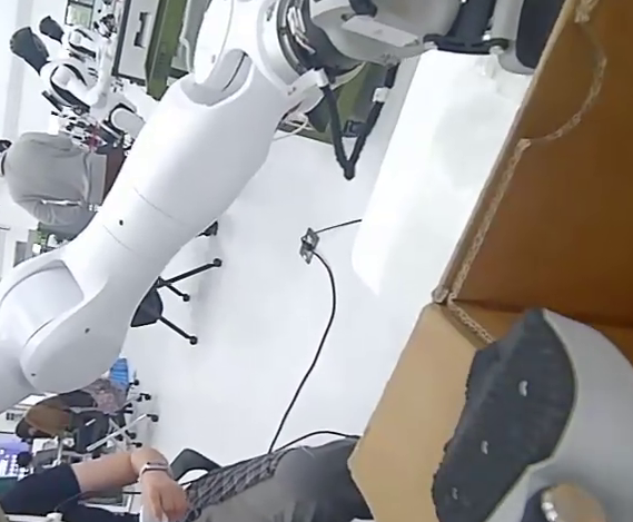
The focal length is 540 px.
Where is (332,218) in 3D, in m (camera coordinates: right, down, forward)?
(0.044, -0.159, 2.131)

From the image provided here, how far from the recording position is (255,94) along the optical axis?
39.2cm

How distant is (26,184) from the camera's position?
2449 millimetres

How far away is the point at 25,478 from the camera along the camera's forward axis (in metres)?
0.961

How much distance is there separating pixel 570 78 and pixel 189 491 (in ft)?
3.591

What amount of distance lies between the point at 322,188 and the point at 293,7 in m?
1.948

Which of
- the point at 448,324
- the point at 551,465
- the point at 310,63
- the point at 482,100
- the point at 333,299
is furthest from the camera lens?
the point at 333,299

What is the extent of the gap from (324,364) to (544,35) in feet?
5.712

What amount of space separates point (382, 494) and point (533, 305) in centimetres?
13.1

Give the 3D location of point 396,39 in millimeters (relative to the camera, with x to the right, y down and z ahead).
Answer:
(40, -117, 299)

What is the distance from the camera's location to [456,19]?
0.296 m

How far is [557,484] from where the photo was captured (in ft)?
0.241

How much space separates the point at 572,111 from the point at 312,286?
6.261ft

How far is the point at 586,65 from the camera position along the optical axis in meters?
0.262

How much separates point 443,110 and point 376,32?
0.997 ft

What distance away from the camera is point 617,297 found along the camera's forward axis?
32.3 centimetres

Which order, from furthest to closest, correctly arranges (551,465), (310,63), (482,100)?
(482,100), (310,63), (551,465)

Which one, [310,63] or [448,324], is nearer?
[448,324]

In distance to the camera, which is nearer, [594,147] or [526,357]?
[526,357]

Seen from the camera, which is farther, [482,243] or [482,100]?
[482,100]

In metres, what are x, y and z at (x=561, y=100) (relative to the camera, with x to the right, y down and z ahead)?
(0.110, -0.072, 0.265)

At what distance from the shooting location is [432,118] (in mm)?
595

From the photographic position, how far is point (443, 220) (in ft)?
1.833
